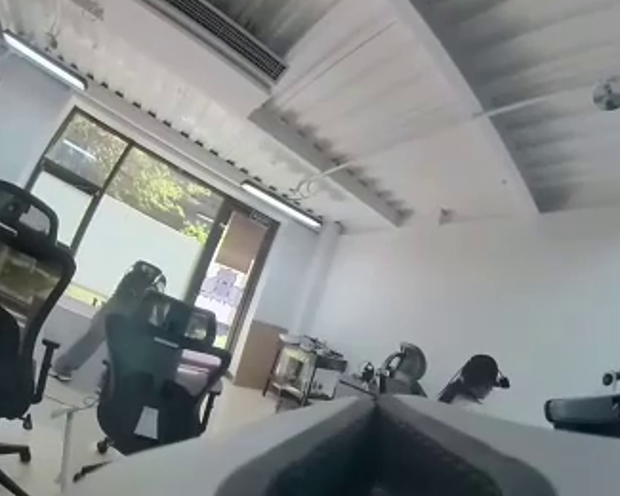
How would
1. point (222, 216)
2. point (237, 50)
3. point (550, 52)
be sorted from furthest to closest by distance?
1. point (222, 216)
2. point (237, 50)
3. point (550, 52)

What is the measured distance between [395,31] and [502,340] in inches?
165.44

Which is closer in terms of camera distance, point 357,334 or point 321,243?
point 357,334

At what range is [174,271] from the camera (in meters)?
6.487

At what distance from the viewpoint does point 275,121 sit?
440.3 cm

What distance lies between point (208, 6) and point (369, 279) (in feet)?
17.693

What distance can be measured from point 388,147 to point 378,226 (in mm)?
2903

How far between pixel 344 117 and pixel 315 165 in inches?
45.29

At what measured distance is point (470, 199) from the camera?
451.5cm

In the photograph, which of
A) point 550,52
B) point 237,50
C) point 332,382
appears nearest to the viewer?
point 550,52

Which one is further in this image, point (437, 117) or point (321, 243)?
point (321, 243)

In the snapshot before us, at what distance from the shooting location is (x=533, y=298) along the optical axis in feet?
10.937

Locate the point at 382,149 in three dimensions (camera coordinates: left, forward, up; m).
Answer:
(-1.043, 4.100, 1.487)

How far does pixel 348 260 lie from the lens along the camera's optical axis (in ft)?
23.024

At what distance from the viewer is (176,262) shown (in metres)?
6.520

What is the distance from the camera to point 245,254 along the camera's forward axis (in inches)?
291.58

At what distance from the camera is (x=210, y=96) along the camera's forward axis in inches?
140.04

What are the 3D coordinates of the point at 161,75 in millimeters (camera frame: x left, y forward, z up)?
(2532, 4278, 2735)

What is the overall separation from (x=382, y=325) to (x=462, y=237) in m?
2.278

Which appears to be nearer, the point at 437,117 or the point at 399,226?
the point at 437,117

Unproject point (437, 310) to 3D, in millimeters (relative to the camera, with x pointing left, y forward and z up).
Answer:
(-2152, 4544, -1088)

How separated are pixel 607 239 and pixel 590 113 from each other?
1.970 m

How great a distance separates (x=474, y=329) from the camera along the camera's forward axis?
3886 mm
